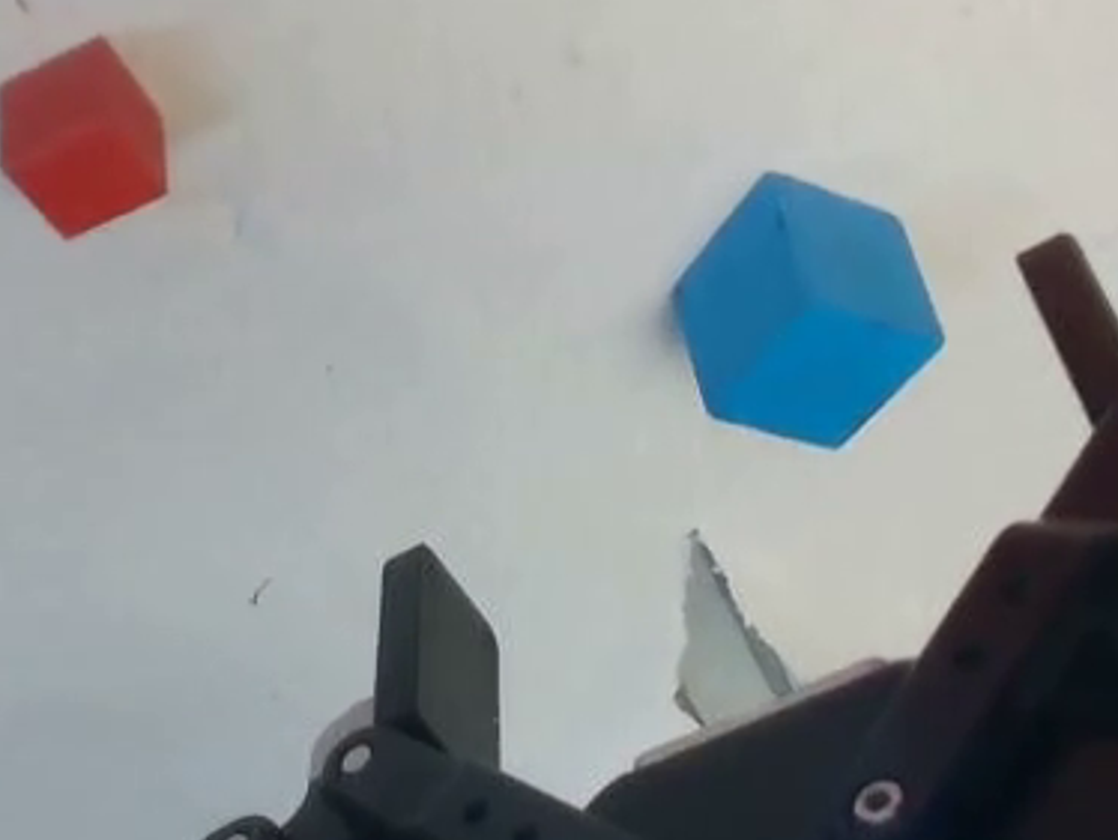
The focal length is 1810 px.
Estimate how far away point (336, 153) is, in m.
0.478
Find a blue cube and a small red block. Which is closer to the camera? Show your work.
Blue cube: pixel (805, 315), depth ≈ 48.4 cm
Small red block: pixel (82, 136), depth ≈ 42.5 cm
Compare the depths: 42.5 < 48.4
Closer: small red block
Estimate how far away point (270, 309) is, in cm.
52.2
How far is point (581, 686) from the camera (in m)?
0.729
